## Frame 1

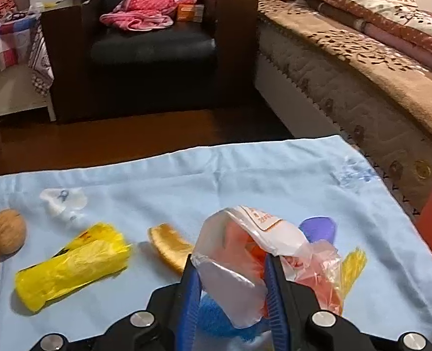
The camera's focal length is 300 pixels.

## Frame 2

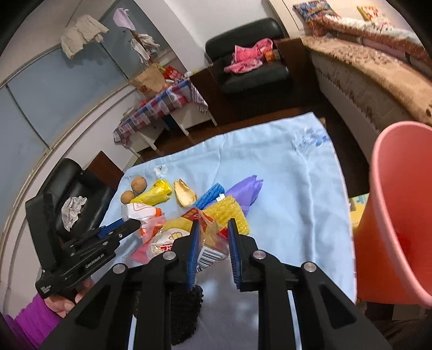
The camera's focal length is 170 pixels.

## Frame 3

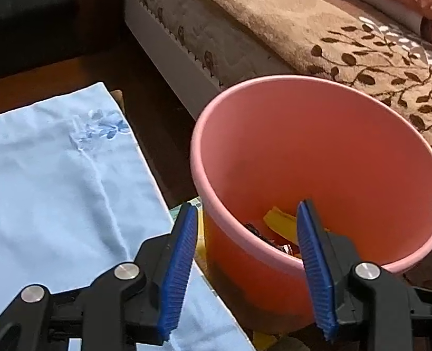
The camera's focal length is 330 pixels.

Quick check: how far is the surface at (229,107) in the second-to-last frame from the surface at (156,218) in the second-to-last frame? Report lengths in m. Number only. 1.234
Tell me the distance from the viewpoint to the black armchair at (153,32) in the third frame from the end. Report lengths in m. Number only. 1.187
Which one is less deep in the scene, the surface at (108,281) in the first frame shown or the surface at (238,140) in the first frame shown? surface at (108,281) in the first frame shown
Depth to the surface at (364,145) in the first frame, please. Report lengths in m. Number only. 0.685
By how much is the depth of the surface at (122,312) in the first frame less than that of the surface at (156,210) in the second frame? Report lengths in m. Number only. 0.032
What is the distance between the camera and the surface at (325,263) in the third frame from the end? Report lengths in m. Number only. 0.129
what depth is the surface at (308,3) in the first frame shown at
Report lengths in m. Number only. 1.268
